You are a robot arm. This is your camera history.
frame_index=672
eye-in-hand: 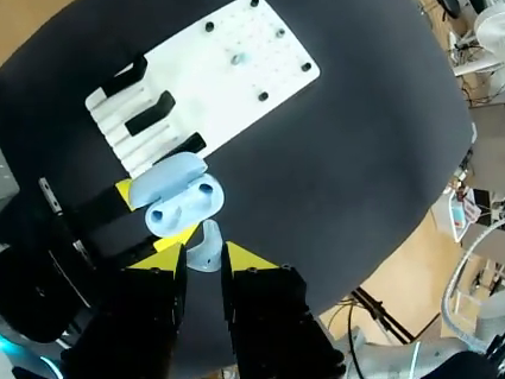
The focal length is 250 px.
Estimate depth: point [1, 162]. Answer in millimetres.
240
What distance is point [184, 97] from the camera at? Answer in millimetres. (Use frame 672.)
293
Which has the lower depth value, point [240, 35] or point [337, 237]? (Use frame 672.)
point [240, 35]
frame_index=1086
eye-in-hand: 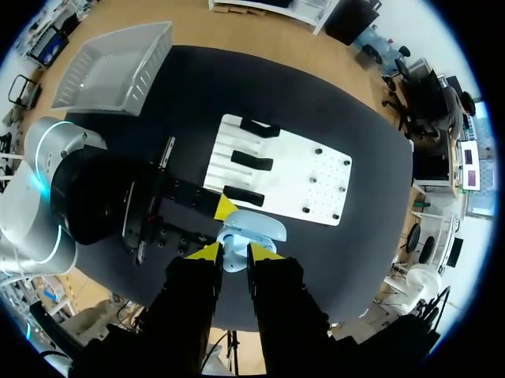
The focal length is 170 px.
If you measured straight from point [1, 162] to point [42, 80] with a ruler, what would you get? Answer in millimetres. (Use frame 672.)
148
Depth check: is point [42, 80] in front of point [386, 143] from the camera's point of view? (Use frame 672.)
yes
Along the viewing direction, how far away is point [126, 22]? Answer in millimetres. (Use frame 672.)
262
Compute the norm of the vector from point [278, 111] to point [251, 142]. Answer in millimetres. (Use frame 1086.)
92
